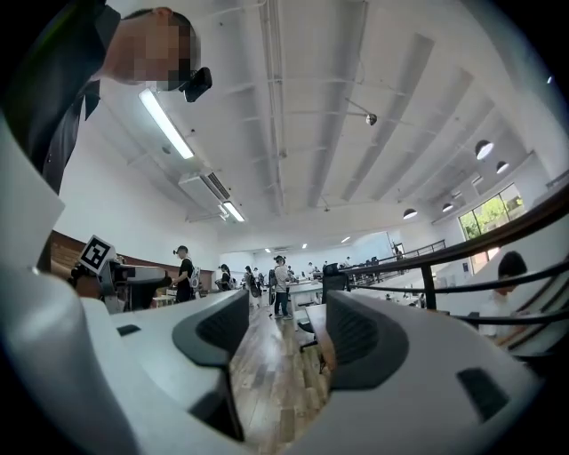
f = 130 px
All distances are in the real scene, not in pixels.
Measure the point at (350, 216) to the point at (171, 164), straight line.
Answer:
5.70 m
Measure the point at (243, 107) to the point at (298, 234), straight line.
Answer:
4.08 m
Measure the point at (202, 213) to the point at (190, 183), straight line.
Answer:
1.73 m
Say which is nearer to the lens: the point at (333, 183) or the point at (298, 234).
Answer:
the point at (333, 183)
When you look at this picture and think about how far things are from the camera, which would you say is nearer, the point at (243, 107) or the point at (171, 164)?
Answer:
the point at (243, 107)
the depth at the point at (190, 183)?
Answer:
2.10 m
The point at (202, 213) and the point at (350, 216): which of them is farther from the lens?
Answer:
the point at (350, 216)
